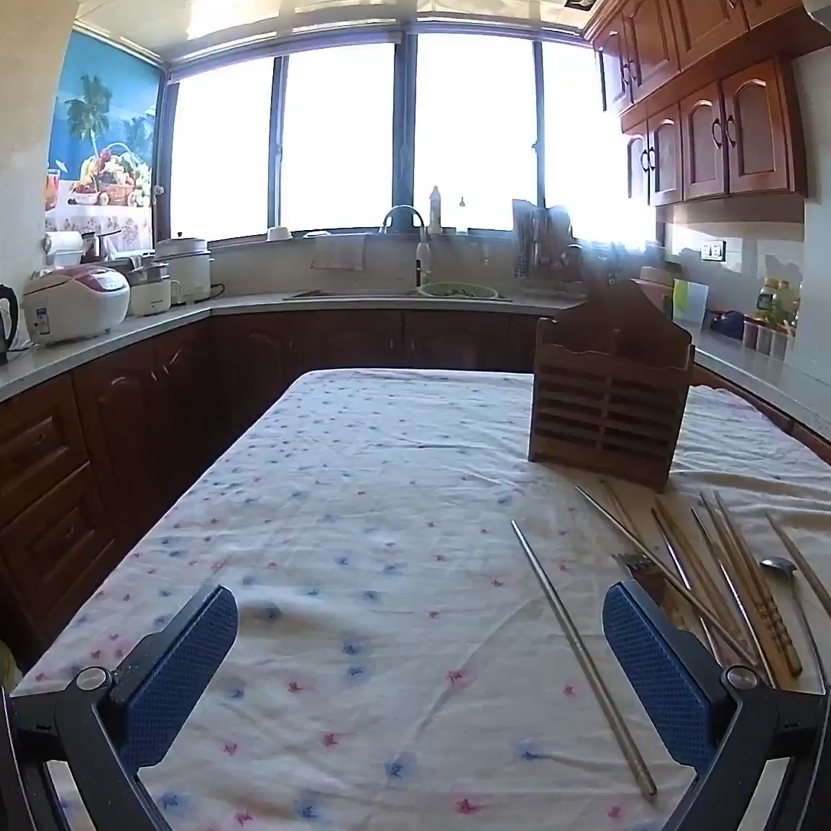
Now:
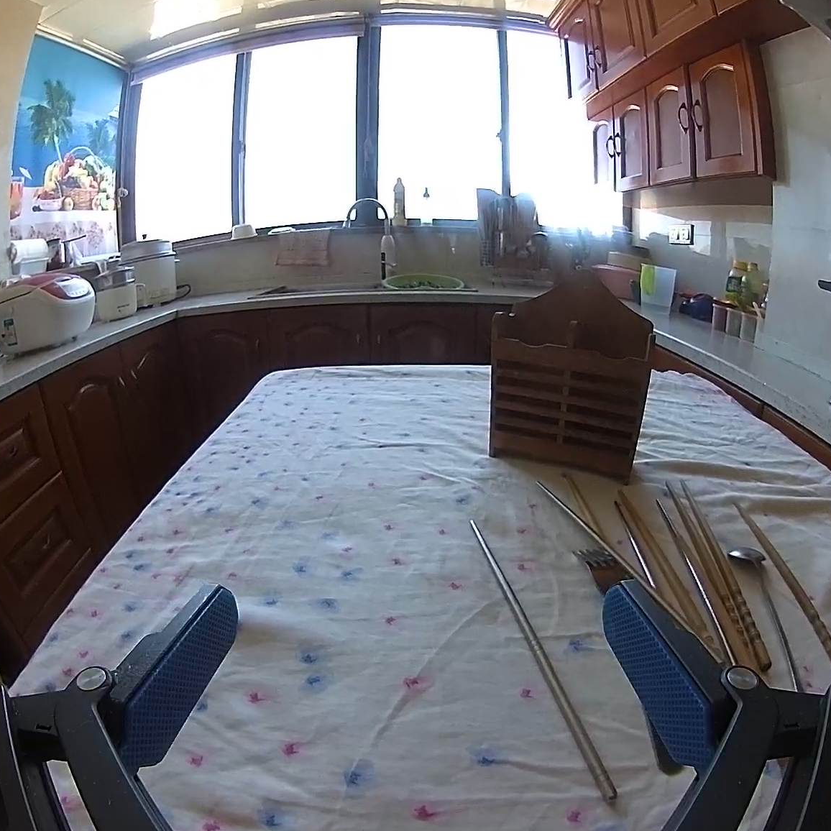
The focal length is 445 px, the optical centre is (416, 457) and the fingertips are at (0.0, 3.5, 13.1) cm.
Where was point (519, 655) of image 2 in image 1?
[561, 652]
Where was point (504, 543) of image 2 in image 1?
[545, 544]
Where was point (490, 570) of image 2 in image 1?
[532, 569]
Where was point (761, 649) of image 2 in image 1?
[792, 655]
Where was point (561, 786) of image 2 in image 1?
[602, 782]
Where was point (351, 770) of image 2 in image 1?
[392, 762]
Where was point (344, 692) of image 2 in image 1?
[387, 684]
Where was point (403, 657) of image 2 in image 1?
[447, 650]
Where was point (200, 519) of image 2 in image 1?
[238, 509]
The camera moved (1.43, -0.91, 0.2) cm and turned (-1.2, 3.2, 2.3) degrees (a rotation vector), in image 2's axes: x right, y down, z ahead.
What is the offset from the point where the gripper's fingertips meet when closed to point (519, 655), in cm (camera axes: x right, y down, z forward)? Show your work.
Match in image 1: (561, 652)
Lens distortion: too large to triangulate
Depth ≈ 21.5 cm
Right of the camera ≈ 5.4 cm
Down from the camera ≈ 10.5 cm
Offset = (right, down, depth) − fingertips = (5.4, 10.5, 21.5) − (0.0, 3.5, 13.1) = (5.4, 7.0, 8.4) cm
Between the fingers? no
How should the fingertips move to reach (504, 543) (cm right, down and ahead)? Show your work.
Match in image 1: (545, 544)
Lens distortion: too large to triangulate
Depth ≈ 30.4 cm
Right of the camera ≈ 6.1 cm
Down from the camera ≈ 6.0 cm
Offset = (right, down, depth) − fingertips = (6.1, 6.0, 30.4) − (0.0, 3.5, 13.1) = (6.1, 2.5, 17.3) cm
Between the fingers? no
